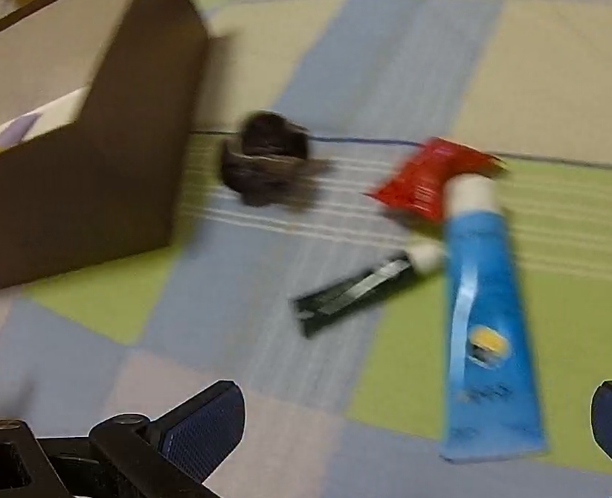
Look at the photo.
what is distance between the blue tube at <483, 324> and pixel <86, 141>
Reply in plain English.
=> 230 mm
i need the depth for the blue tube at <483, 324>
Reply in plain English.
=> It's roughly 246 mm from the lens.
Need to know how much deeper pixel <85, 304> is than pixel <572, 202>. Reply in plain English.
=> 87 mm more distance.
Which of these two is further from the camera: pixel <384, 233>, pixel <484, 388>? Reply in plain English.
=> Pixel <384, 233> is further.
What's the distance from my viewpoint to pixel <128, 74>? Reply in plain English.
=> Around 342 mm.
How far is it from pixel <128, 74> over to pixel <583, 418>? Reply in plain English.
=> About 331 mm, straight-line.
